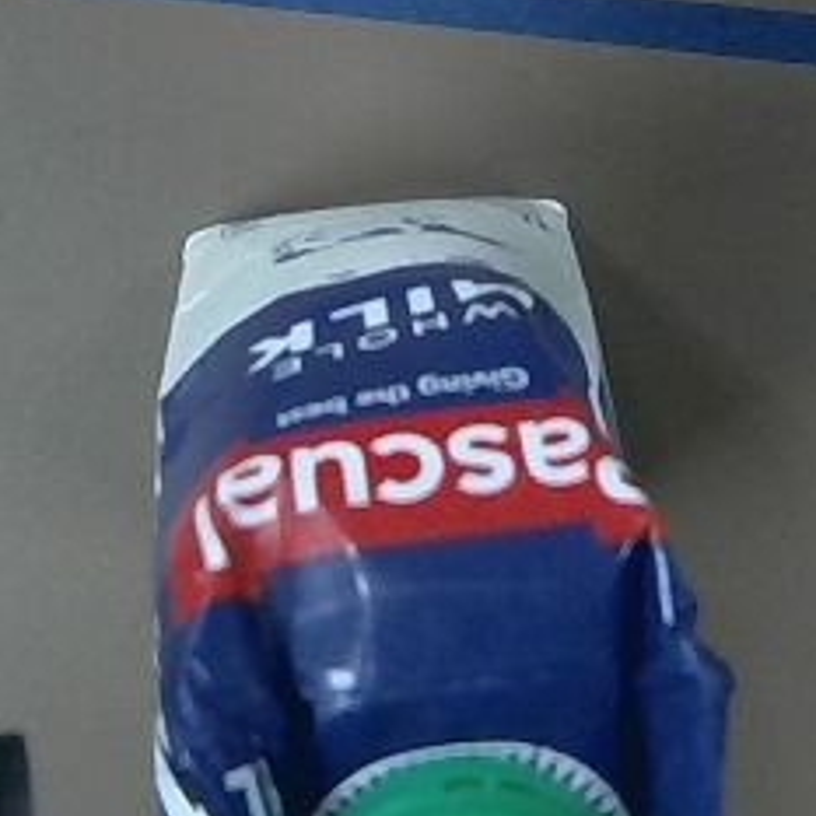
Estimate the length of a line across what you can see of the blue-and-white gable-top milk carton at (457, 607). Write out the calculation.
Actual size ~ 5.1 cm
Edge pixels: (157, 612), (696, 604)
Size in the image = sqrt((696 - 157)**2 + (612 - 604)**2) = 539 px
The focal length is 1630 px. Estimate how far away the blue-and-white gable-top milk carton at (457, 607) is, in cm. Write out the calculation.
Depth = focal length * actual size / size in the image = 1630 * 5.1 / 539 = 15.4 cm
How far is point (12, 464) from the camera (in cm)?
32.2
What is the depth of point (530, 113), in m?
0.311
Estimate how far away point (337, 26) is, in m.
0.307
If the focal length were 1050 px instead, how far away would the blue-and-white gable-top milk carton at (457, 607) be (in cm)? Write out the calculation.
Depth = focal length * actual size / size in the image = 1050 * 5.1 / 539 = 9.9 cm
